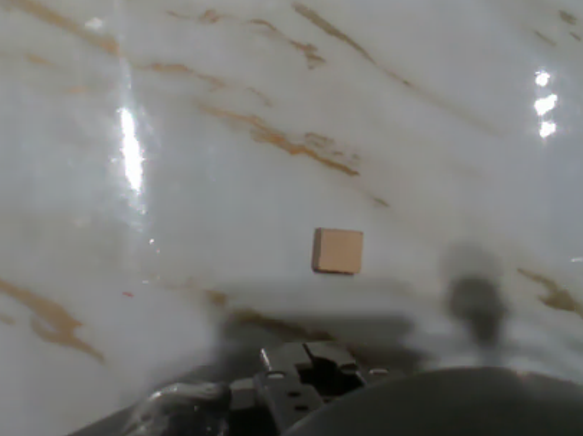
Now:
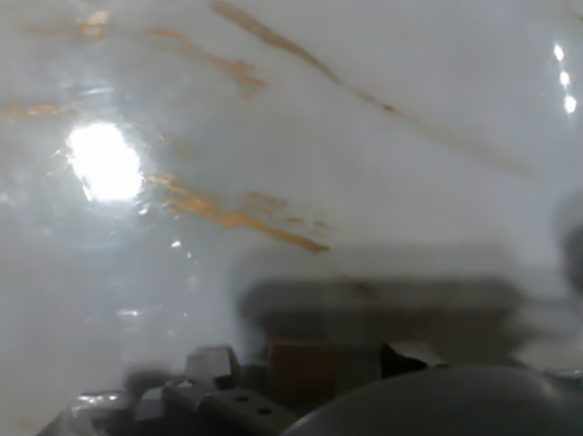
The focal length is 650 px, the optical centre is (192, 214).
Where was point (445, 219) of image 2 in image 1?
[437, 159]
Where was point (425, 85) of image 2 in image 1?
[430, 69]
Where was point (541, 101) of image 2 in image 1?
[506, 85]
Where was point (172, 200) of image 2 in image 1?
[254, 134]
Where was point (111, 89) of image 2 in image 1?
[222, 57]
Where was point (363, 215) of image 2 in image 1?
[383, 152]
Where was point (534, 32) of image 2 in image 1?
[504, 39]
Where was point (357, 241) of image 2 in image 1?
[378, 169]
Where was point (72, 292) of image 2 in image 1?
[188, 190]
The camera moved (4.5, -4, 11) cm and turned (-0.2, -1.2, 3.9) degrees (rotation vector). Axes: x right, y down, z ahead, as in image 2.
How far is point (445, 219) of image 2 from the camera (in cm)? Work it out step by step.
In image 1: (437, 159)
Lens distortion: small
With the camera's turn undone = (437, 159) rotated by (0.2, 1.2, -3.9) degrees = (448, 139)
Shift in y = 139 - 219 = -80 px
Pixels from centre = 139 - 214 = -75 px
Depth = (focal length · move down - pixels from centre · move ahead) / shift = (650 · (-4) - (-75) · 11) / (-80) = (-2600 - (-825)) / (-80) = -1775 / (-80) = 22.2 cm
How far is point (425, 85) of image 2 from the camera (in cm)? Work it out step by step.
In image 1: (430, 69)
Lens distortion: small
With the camera's turn undone = (430, 69) rotated by (0.2, 1.2, -3.9) degrees = (435, 49)
Shift in y = 49 - 85 = -36 px
Pixels from centre = 49 - 214 = -165 px
Depth = (focal length · move down - pixels from centre · move ahead) / shift = (650 · (-4) - (-165) · 11) / (-36) = (-2600 - (-1815)) / (-36) = -785 / (-36) = 21.8 cm
